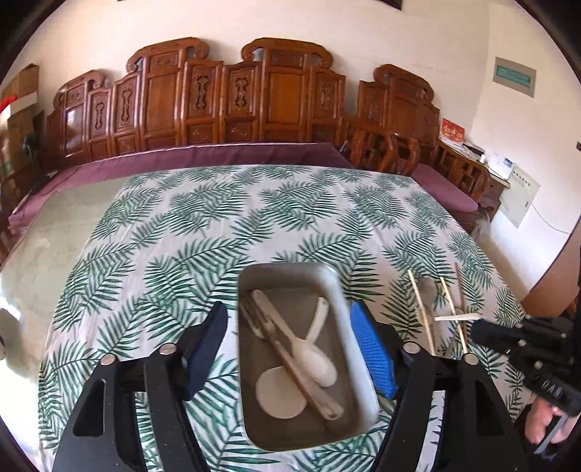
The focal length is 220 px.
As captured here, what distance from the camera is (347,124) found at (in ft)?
3.531

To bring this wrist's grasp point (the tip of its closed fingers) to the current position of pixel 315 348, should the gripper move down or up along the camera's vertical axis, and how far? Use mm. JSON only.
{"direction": "down", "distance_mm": 75}

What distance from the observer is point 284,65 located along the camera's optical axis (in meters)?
0.936

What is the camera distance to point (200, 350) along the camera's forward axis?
7.9cm

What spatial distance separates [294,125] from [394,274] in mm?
1077

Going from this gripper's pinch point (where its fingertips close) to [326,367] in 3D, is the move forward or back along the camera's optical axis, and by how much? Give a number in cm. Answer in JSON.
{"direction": "forward", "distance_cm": 8.0}

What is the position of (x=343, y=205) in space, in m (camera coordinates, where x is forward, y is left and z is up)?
(0.500, -0.124, 0.096)

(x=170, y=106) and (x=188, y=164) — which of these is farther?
(x=170, y=106)

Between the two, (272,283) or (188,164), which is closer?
(272,283)

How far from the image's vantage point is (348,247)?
395mm

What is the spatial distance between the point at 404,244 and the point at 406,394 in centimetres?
42.3

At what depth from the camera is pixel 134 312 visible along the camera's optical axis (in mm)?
245

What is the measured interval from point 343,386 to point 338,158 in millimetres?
1033

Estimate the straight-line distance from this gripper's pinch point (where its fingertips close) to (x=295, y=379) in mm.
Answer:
127

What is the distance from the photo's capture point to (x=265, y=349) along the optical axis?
243 millimetres

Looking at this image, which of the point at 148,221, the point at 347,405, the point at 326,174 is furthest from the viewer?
the point at 326,174

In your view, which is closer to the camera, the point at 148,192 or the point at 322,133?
the point at 148,192

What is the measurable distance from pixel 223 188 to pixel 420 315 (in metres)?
0.484

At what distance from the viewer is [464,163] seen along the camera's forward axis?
1.050 metres

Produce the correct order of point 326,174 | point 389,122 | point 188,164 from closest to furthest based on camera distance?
1. point 326,174
2. point 188,164
3. point 389,122

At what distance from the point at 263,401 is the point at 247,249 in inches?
9.42

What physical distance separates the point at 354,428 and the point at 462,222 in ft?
4.186

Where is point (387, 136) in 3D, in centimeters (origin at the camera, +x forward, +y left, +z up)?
(73.6, -37.9, 43.3)

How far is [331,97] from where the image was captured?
107.3cm

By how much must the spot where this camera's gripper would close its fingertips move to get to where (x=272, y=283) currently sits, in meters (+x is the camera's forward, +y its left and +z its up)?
(0.164, 0.023, -0.014)

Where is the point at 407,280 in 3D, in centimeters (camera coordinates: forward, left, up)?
(35.0, -20.6, -5.9)

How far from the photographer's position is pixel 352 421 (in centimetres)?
18.0
